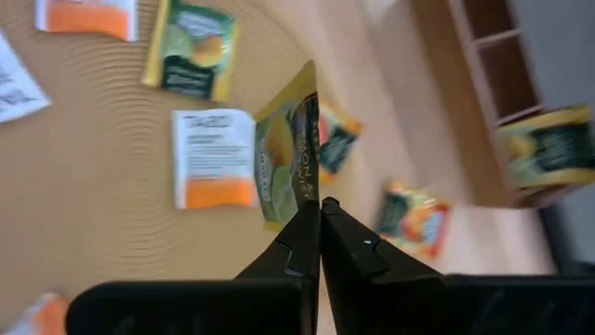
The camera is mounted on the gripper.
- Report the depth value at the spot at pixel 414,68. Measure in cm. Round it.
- about 32 centimeters
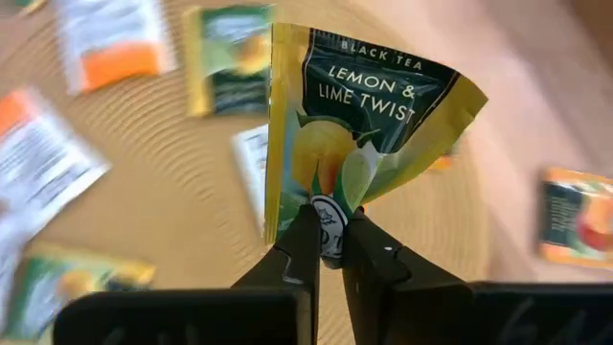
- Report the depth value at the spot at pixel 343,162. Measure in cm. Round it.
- about 10 centimeters
